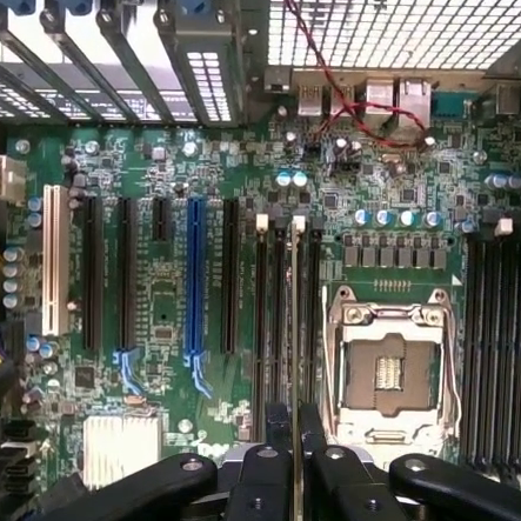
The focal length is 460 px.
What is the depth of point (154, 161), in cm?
27.5
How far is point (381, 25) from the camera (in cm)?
19.2
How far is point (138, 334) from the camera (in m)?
0.279
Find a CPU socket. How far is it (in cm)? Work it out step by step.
Position in the image: (392, 368)
Endpoints: (329, 376), (446, 376)
Size in the image = 446 - 329 = 117 px
Physical size ≈ 6.8 cm
Depth = focal length × physical size / size in the image = 460 × 6.8 / 117 = 26.7 cm
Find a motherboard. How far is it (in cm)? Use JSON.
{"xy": [162, 318], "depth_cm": 27.8}
